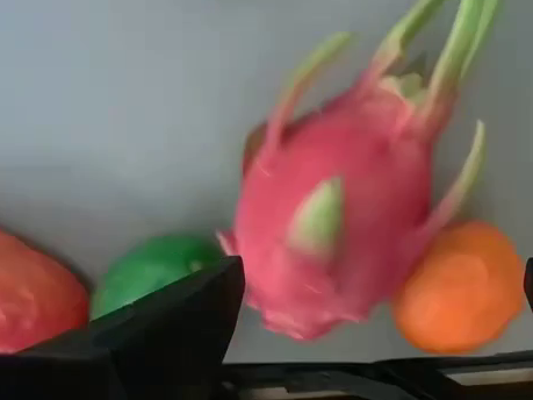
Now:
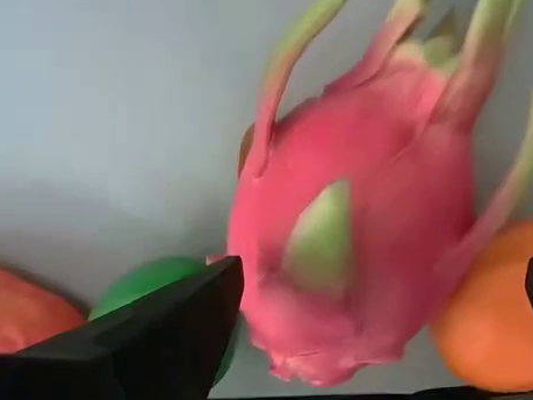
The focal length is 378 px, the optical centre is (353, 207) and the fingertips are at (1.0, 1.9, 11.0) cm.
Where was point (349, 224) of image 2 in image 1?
[339, 211]
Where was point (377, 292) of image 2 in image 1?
[356, 263]
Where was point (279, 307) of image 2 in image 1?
[277, 272]
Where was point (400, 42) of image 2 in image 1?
[382, 75]
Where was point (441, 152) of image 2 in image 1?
[408, 162]
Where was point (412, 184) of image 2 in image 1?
[385, 184]
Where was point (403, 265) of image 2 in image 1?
[376, 244]
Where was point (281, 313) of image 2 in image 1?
[278, 277]
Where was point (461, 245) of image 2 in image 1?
[418, 233]
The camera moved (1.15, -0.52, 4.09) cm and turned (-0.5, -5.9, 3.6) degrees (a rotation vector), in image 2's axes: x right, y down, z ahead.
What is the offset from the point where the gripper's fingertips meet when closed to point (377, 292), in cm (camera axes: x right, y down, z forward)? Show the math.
In image 1: (356, 263)
Lens distortion: small
Without the rotation = (356, 263) rotated by (0.5, 5.9, -3.6) degrees = (398, 258)
Shift in y = 258 − 292 = -34 px
Pixels from centre = 258 − 207 = 51 px
Depth = (focal length × move down − pixels from centre × move ahead) ÷ shift = (378 × (-0.52) − 51 × 4.09) ÷ (-34) = (-196.56 − 208.59) ÷ (-34) = -405.15 ÷ (-34) = 11.9 cm
Right of the camera = (x − centre x) × depth ÷ focal length = (377 − 353) × 11.9 ÷ 378 = 0.8 cm
Down from the camera = (y − centre y) × depth ÷ focal length = (292 − 207) × 11.9 ÷ 378 = 2.7 cm
Offset = (right, down, depth) − fingertips = (0.8, 2.7, 11.9) − (1.0, 1.9, 11.0) = (-0.2, 0.8, 0.9) cm
Between the fingers? maybe
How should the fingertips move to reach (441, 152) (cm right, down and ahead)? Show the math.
In image 1: (408, 162)
Lens distortion: small
Without the rotation = (408, 162) rotated by (0.5, 5.9, -3.6) degrees = (445, 153)
Shift in x = 445 − 441 = 4 px, too small to triangulate
Estimated depth ≈ 11.8 cm
Right of the camera = (x − centre x) × depth ÷ focal length = (441 − 353) × 11.8 ÷ 378 = 2.7 cm
Down from the camera = (y − centre y) × depth ÷ focal length = (152 − 207) × 11.8 ÷ 378 = -1.7 cm
Offset = (right, down, depth) − fingertips = (2.7, -1.7, 11.8) − (1.0, 1.9, 11.0) = (1.7, -3.6, 0.8) cm
Between the fingers? no
